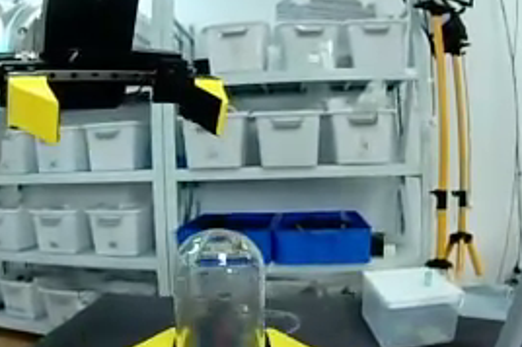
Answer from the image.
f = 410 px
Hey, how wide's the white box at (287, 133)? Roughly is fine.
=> 24cm
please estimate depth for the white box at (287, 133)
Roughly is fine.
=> 167cm
